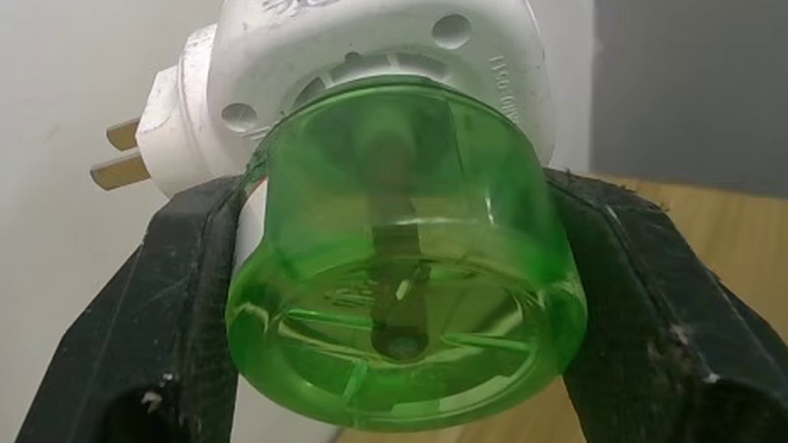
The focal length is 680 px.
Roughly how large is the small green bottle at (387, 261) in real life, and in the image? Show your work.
Actual size ≈ 4.5 cm
Edges: (336, 91), (438, 426)
Size in the image = sqrt((438 - 336)^2 + (426 - 91)^2) = 350 px
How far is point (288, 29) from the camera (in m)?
0.089
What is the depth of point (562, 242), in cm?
7.3
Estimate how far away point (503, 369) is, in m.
0.078
